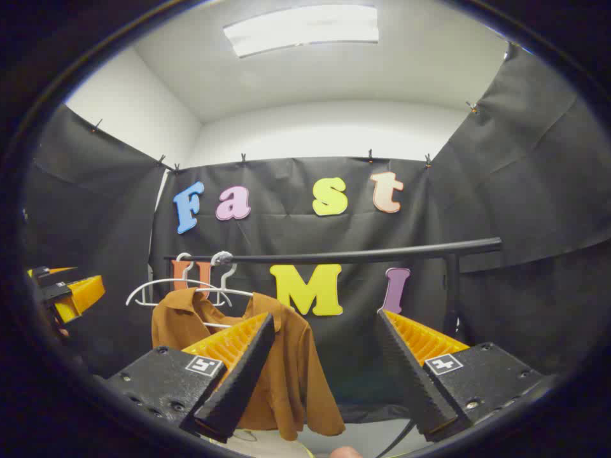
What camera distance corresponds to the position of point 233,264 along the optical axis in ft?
1.413

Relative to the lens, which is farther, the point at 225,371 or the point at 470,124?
the point at 470,124

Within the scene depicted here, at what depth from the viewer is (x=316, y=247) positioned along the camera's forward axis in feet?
3.443

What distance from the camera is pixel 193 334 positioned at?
1.135ft

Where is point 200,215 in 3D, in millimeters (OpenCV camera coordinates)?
(-634, -92, 1119)

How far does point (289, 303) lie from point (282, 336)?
22.88 inches

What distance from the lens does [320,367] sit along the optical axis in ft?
1.295

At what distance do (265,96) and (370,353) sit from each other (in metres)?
2.725

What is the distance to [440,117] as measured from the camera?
5.319 feet

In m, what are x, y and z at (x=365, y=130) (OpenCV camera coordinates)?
(0.528, -1.046, 1.631)

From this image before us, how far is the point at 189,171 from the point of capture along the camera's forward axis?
122.2cm

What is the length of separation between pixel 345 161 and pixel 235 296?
110.1 centimetres

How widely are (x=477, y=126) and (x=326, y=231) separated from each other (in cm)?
105.5

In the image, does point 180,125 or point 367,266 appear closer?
point 367,266

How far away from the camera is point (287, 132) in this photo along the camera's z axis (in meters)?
1.725

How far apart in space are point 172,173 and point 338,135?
1.420 m

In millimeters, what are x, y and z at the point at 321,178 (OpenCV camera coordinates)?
(89, -340, 1174)

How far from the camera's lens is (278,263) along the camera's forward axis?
13.28 inches

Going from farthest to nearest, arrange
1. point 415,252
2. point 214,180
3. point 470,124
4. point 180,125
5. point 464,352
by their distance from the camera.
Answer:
1. point 180,125
2. point 214,180
3. point 470,124
4. point 415,252
5. point 464,352

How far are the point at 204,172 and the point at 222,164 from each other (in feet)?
0.451

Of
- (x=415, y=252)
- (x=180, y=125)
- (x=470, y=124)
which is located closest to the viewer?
(x=415, y=252)

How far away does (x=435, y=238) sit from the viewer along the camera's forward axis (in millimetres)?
1011
